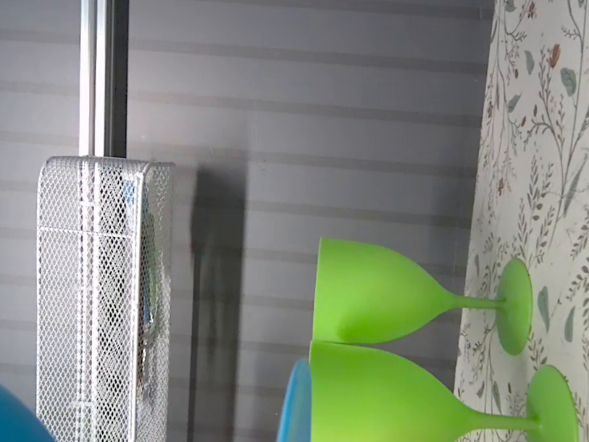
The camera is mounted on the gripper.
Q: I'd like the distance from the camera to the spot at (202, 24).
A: 593 mm
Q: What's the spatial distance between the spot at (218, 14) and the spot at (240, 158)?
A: 159 mm
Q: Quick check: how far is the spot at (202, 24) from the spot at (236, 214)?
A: 215 mm
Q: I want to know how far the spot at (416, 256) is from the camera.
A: 600 mm
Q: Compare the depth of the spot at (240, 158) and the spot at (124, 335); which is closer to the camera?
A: the spot at (124, 335)
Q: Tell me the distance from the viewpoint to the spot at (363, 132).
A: 590 mm
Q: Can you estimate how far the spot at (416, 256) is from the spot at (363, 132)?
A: 157 mm
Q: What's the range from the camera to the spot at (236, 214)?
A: 613 mm
